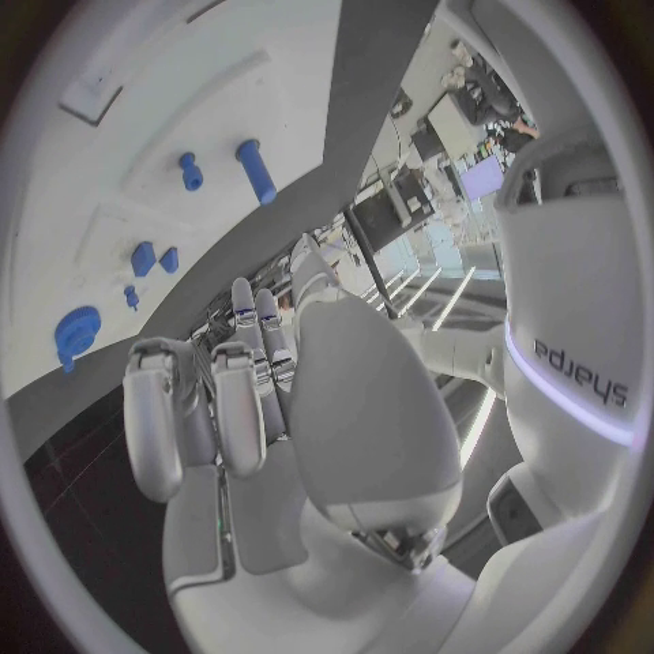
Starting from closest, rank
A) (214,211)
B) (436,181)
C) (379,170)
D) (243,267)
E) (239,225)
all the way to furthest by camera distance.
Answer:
(214,211)
(239,225)
(243,267)
(379,170)
(436,181)

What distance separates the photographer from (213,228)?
0.625 ft

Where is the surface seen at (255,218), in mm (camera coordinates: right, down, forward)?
(-101, -133, 256)

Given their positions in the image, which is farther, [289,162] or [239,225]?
[239,225]

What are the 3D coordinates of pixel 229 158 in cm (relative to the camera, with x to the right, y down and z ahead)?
(-7.4, -10.9, 11.5)

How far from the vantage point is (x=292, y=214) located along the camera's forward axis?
33.6cm

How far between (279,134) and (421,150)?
2.78m

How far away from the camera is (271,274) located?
602 millimetres

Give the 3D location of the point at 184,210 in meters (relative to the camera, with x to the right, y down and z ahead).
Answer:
(-0.123, -0.083, 0.126)

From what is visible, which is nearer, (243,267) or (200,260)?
(200,260)

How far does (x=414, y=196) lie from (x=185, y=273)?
147.1 centimetres

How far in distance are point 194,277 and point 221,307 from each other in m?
0.31

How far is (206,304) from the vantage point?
47.0 centimetres

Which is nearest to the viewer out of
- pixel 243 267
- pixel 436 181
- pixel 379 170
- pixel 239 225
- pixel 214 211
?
pixel 214 211

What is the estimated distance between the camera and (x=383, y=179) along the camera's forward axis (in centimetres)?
107.2

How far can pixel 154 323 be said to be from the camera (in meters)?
0.29

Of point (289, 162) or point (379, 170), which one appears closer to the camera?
point (289, 162)

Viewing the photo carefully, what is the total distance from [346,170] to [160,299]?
0.37m

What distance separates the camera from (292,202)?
11.23 inches

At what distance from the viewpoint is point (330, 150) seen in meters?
0.20

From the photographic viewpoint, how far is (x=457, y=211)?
2.46 metres

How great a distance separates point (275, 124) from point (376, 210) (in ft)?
4.32

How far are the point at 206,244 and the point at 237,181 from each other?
0.10 metres
